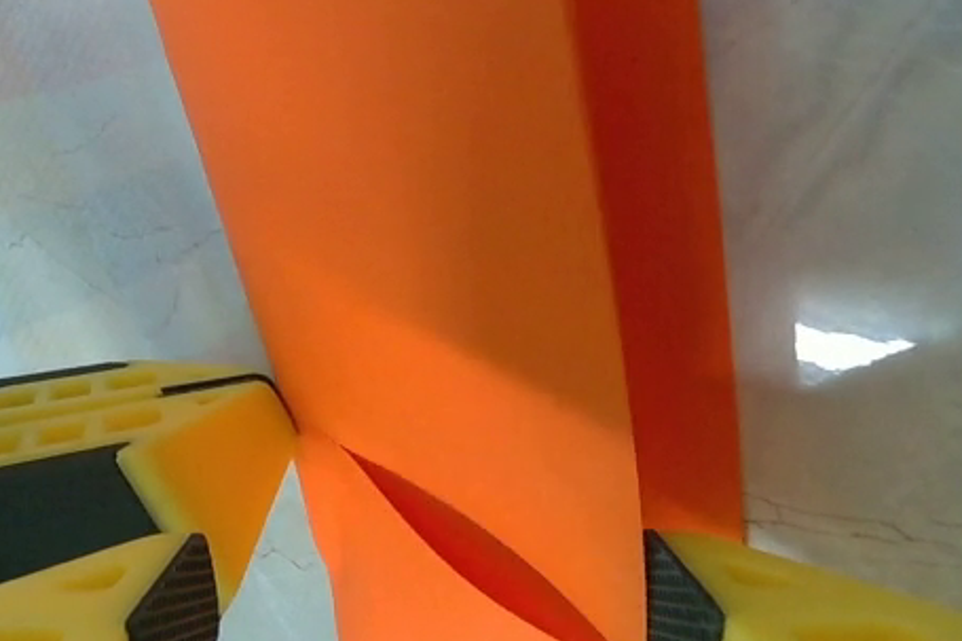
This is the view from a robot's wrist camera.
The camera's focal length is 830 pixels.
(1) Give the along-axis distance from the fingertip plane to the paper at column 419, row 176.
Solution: 1.4 in
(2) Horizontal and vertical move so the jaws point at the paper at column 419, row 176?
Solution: left by 0.0 in and up by 1.3 in
